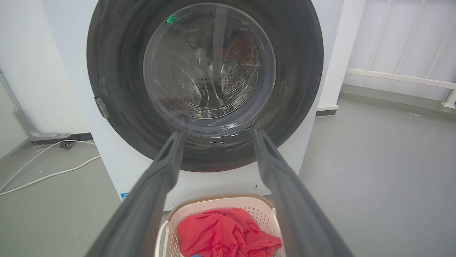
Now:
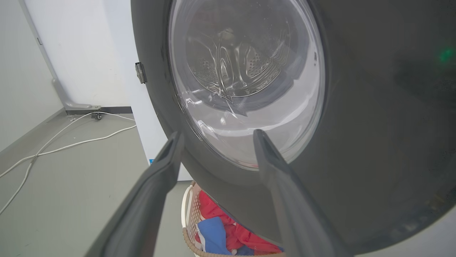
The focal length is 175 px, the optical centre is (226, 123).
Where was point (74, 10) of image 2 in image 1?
[36, 36]
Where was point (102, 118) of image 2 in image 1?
[72, 147]
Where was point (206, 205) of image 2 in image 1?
[186, 238]
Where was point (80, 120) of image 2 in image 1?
[47, 150]
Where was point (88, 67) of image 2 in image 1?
[54, 93]
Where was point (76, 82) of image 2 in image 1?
[41, 110]
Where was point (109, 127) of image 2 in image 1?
[79, 156]
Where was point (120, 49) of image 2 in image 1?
[76, 81]
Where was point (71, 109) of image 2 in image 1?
[37, 139]
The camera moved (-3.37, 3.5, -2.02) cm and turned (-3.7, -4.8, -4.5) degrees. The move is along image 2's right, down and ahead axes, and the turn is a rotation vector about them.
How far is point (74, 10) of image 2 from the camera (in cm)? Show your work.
In image 1: (36, 36)
Lens distortion: too large to triangulate
Depth by eye ≈ 80.4 cm
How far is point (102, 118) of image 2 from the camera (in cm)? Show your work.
In image 1: (72, 147)
Lens distortion: too large to triangulate
Depth by eye ≈ 109.8 cm
